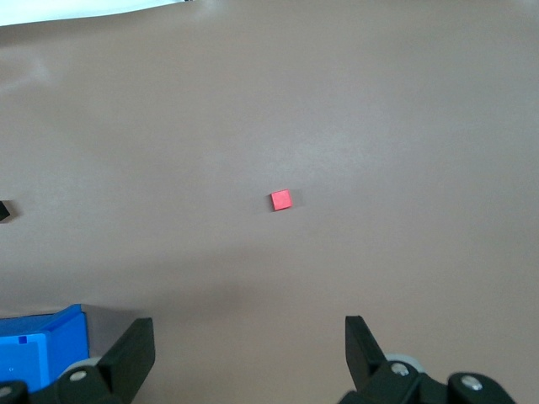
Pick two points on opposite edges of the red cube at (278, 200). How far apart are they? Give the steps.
Actual size ≈ 4.1 cm
Edges: (271, 202), (291, 197)
Size in the image = √((291 − 271)² + (202 − 197)²) = 21 px
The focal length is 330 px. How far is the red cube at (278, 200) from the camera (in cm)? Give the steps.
Distance from the camera = focal length × actual size / size in the image = 330 × 4.1 / 21 = 64.4 cm
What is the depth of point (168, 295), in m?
0.675
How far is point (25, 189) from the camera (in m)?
0.669
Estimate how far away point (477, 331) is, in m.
0.677
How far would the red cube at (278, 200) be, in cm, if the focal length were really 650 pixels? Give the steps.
Distance from the camera = focal length × actual size / size in the image = 650 × 4.1 / 21 = 126.9 cm
